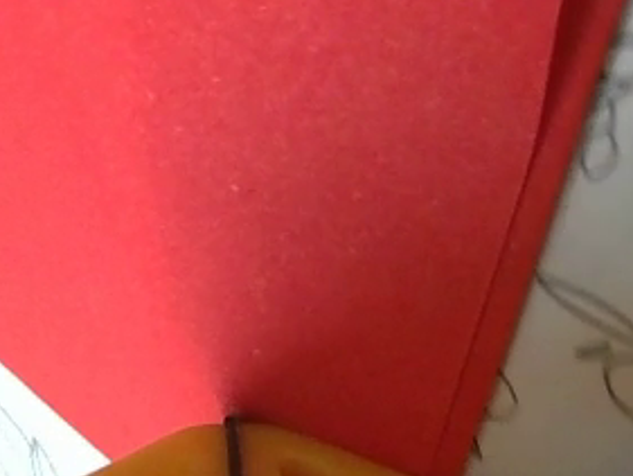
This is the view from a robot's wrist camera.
The spot at (x=167, y=382) is how far from the camera? No need to be exact. Write numbers in words.
Answer:
Ten centimetres.
Does the spot at (x=275, y=357) appear closer to the camera than the spot at (x=458, y=84) in this picture? Write 1 for yes and 0 for no.
Answer:
0
The spot at (x=64, y=362) or the spot at (x=230, y=152), farther from camera?
Answer:
The spot at (x=64, y=362).
Along the viewing direction, how far away is the spot at (x=239, y=267)? No need to be exact. Write numbers in words.
Answer:
Eight centimetres.
What is the depth value of the spot at (x=478, y=287)? No need to be exact. Write numbers in words.
Answer:
Seven centimetres.
